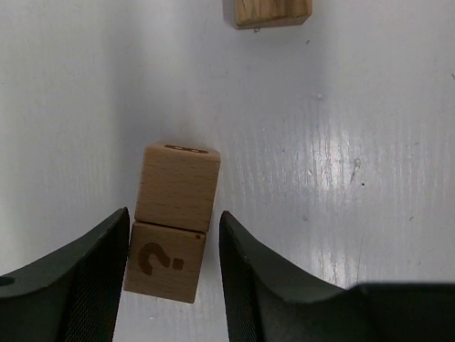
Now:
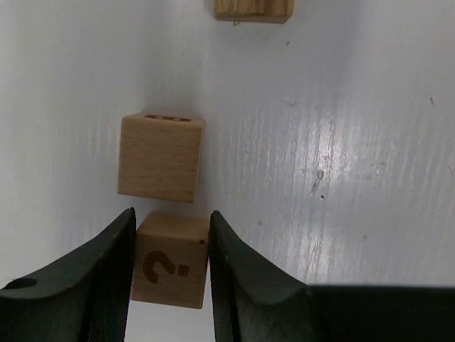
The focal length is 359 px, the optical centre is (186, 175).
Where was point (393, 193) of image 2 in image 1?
[431, 171]
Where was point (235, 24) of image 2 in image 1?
[255, 31]
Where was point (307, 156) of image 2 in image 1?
[341, 147]
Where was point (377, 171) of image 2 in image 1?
[413, 151]
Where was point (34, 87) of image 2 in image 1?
[69, 116]
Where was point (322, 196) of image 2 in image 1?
[362, 183]
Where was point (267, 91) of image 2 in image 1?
[294, 90]
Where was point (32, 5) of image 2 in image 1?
[61, 40]
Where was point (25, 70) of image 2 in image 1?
[59, 101]
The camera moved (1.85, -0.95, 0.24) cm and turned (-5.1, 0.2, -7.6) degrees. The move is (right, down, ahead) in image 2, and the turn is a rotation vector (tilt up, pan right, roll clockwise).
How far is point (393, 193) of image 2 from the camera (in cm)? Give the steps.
In image 1: (431, 171)
Lens distortion: small
Without the rotation = (431, 171) rotated by (5.1, -0.2, 7.6) degrees = (430, 171)
Disparity in x = 430 - 393 = 37 px
Pixels from centre = 430 - 186 = 244 px
Depth = (focal length · move right - pixels from centre · move ahead) / disparity = (359 · 1.85 - 244 · 0.24) / 37 = (664.15 - 58.56) / 37 = 605.59 / 37 = 16.4 cm
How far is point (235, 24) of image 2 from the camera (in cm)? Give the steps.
In image 1: (255, 31)
Lens distortion: small
Without the rotation = (255, 31) rotated by (5.1, -0.2, 7.6) degrees = (278, 4)
Disparity in x = 278 - 235 = 43 px
Pixels from centre = 278 - 186 = 92 px
Depth = (focal length · move right - pixels from centre · move ahead) / disparity = (359 · 1.85 - 92 · 0.24) / 43 = (664.15 - 22.08) / 43 = 642.07 / 43 = 14.9 cm
